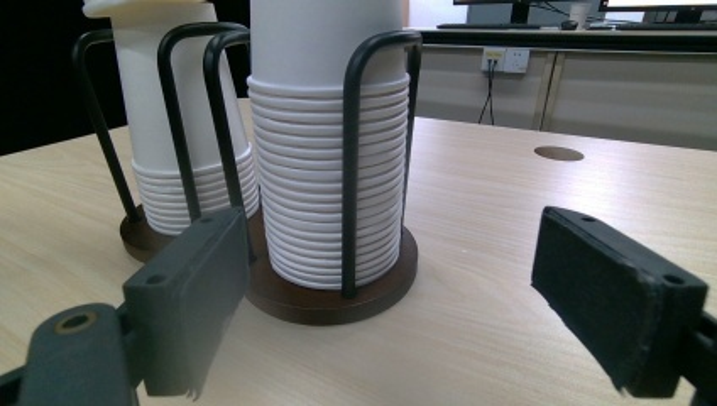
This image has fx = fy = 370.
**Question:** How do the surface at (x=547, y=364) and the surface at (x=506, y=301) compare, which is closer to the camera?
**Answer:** The surface at (x=547, y=364), it seems.

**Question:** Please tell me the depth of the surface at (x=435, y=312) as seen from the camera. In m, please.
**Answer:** The camera is 0.187 m from the surface at (x=435, y=312).

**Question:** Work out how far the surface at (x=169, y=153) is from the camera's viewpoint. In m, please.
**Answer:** Estimated at 0.207 m.

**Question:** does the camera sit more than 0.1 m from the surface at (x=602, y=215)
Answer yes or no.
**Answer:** yes

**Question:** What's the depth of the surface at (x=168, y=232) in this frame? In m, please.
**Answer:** The depth is 0.228 m.

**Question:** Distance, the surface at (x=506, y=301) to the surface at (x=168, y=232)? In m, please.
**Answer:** The distance is about 0.202 m.

